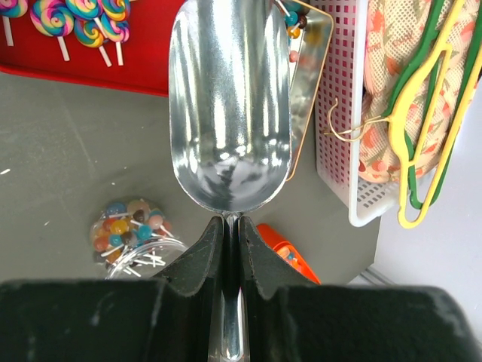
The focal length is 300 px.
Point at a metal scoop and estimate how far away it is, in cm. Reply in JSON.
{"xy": [230, 120], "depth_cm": 12.5}
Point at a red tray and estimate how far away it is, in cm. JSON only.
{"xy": [34, 56], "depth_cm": 22.3}
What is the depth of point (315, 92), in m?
0.338
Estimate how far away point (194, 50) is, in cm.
12.0
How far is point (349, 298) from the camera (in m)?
0.032
